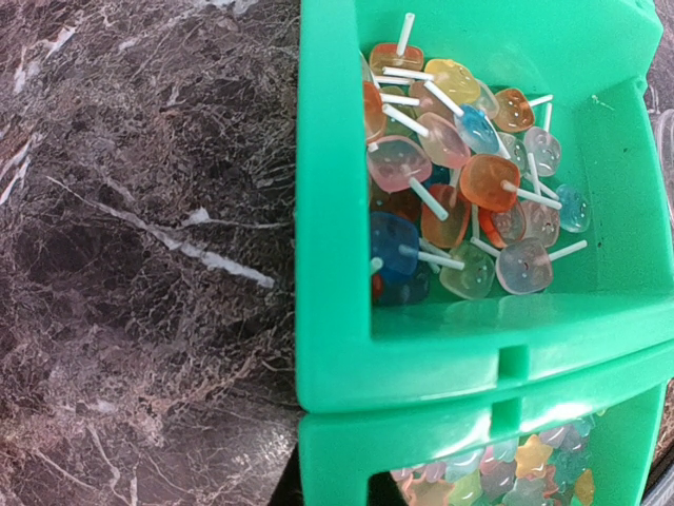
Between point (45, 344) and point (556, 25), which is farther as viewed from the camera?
point (45, 344)

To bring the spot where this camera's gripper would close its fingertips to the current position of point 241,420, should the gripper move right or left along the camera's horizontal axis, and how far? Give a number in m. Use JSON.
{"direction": "left", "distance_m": 0.041}

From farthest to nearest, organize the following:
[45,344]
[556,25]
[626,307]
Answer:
[45,344] > [556,25] > [626,307]

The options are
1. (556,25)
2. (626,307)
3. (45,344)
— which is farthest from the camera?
(45,344)

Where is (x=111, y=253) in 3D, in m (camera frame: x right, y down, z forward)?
(-0.092, 0.000, 0.135)

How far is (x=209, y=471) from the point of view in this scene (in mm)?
144

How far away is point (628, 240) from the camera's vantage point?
0.13 meters

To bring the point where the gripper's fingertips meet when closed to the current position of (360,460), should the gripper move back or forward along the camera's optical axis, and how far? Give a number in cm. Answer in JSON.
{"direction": "back", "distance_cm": 4.1}

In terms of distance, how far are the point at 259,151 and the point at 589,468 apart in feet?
0.76

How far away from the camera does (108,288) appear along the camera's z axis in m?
0.14

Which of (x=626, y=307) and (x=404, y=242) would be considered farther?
(x=404, y=242)

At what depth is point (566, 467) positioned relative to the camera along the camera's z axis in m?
0.13

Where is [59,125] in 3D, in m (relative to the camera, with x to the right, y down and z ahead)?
(-0.124, -0.059, 0.128)

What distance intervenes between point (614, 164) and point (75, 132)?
0.841ft

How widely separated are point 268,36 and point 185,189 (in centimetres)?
8.0

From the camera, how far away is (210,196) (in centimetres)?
14.3

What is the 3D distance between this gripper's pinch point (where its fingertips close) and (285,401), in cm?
6.3

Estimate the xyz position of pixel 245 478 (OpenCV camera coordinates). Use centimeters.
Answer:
(-3.9, 10.7, 14.8)

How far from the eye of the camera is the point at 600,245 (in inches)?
5.77

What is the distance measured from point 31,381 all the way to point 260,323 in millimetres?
123

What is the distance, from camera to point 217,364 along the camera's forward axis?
14.5cm

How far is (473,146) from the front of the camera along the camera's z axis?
0.401ft

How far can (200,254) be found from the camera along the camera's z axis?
5.62 inches

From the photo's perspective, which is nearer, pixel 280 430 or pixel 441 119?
pixel 441 119

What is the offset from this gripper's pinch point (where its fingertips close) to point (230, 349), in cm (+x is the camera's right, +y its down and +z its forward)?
(-4.4, -1.4, 5.3)

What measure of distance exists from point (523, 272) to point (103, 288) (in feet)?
0.58

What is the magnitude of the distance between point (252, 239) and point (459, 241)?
82mm
